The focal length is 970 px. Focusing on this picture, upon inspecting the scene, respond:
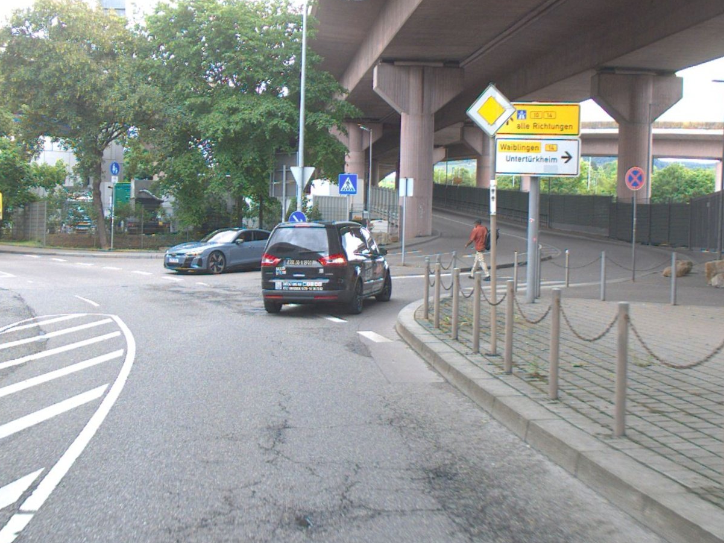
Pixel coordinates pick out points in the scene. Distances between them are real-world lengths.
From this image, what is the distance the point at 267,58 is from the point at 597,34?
81.6ft

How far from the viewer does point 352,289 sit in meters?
18.0

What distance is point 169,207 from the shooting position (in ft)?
170

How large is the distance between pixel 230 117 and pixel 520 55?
3429 centimetres

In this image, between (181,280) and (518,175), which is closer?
(518,175)

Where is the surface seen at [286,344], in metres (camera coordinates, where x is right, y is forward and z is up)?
(-1.09, 13.94, -0.99)

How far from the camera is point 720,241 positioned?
40.7 metres

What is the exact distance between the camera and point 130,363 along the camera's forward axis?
11.9 m

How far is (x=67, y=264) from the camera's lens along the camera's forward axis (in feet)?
119

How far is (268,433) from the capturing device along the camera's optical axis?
306 inches

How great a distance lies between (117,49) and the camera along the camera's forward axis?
1785 inches

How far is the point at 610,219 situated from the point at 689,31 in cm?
1510

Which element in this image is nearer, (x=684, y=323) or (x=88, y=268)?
(x=684, y=323)

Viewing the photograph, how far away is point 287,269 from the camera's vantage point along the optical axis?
58.8ft

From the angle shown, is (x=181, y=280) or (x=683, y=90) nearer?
(x=181, y=280)

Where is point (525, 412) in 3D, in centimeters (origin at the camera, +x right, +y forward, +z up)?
(130, 784, -107)

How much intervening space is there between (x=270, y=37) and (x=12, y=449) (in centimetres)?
4308

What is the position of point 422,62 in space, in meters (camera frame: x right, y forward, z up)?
(3.66, 59.16, 12.15)

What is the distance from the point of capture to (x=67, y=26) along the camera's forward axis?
4442 centimetres

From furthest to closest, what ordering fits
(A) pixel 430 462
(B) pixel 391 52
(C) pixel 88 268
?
1. (B) pixel 391 52
2. (C) pixel 88 268
3. (A) pixel 430 462

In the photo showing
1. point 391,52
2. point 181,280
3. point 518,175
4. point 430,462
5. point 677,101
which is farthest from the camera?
point 677,101

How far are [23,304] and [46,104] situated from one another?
984 inches

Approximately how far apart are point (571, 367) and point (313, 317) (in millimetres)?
8539
